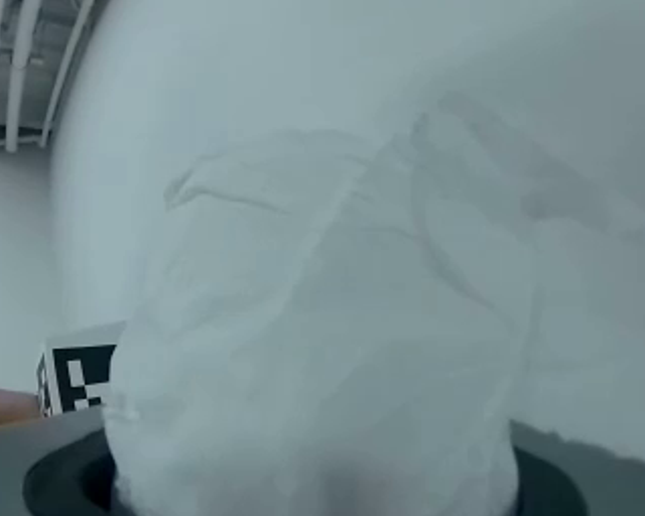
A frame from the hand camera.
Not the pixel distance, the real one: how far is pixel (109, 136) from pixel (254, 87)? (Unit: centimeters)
About 69.1 cm.
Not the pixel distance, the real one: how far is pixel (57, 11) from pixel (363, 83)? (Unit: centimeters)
About 204.1 cm.
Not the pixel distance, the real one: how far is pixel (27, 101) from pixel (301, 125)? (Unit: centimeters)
About 249.5 cm.
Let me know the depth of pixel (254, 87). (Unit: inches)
That's 14.7 in.
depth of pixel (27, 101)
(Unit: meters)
About 1.422 m from the camera.
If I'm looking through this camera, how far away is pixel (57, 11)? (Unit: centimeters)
About 101.6 cm.
